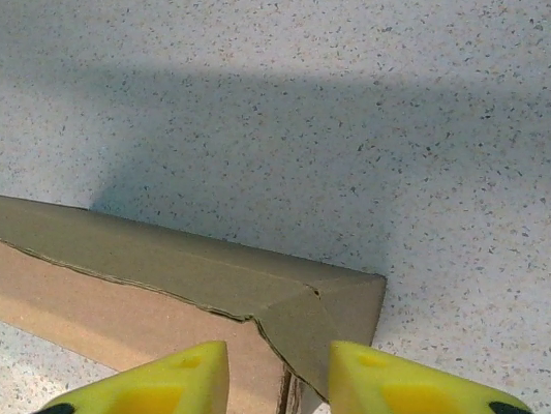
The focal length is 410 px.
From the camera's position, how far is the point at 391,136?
0.974 feet

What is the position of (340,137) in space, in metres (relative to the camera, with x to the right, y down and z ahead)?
(0.050, -0.053, 0.311)

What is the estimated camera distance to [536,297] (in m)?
0.24

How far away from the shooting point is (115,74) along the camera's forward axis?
16.24 inches

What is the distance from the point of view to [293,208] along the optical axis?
314 millimetres

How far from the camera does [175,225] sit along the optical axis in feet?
1.15

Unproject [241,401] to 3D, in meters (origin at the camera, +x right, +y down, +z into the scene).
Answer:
(-0.012, 0.066, 0.136)

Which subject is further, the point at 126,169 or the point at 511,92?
the point at 126,169

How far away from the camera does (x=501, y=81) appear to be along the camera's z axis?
0.28m

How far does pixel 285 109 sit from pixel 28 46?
35.3 centimetres

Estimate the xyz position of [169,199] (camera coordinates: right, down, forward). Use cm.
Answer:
(-9.4, -0.7, 35.8)

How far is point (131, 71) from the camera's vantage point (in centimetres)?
40.5

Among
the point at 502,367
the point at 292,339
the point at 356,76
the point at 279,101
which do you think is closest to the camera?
the point at 292,339

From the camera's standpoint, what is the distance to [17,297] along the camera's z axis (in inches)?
7.09

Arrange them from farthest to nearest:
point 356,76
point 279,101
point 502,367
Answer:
1. point 279,101
2. point 356,76
3. point 502,367

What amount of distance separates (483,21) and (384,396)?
0.999 feet

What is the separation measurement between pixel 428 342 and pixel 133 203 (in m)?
0.27

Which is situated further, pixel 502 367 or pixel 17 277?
pixel 502 367

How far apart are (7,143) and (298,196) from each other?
35.9cm

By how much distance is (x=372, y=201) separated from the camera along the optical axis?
0.960 feet

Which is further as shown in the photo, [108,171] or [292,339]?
[108,171]

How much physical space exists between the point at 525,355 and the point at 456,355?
0.04 metres

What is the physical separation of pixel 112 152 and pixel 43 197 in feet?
0.31
